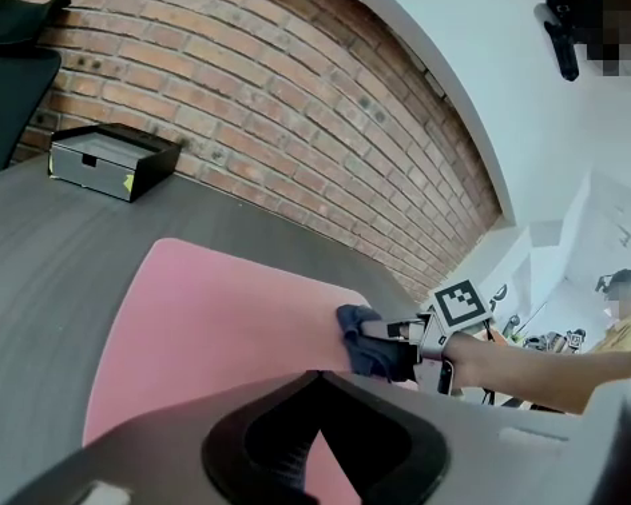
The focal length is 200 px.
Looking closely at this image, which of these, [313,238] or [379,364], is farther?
[313,238]

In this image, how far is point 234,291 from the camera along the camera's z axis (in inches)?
10.43

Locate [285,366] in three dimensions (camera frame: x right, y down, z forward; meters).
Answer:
(-0.035, 0.130, 0.206)

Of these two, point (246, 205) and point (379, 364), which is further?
point (246, 205)

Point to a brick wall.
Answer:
(238, 86)

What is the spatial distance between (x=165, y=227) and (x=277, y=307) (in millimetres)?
228

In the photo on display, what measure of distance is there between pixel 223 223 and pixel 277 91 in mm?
388

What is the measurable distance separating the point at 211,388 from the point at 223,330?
0.226ft

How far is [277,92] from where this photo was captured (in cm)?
47.4

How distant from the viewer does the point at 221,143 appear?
0.500 metres

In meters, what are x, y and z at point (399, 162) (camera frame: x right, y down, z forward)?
(0.299, -0.333, 0.682)

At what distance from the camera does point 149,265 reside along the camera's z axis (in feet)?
0.698

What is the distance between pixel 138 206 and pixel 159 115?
12.45 inches

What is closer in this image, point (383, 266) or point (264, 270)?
point (264, 270)

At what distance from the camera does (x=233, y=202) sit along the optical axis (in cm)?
54.4

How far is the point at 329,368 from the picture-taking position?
9.38 inches

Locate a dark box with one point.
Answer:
[110,160]

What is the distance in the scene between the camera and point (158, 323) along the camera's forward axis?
0.536 ft

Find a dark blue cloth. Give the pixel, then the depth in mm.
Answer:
(361, 337), 299 mm

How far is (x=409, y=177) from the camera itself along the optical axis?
72.7 cm
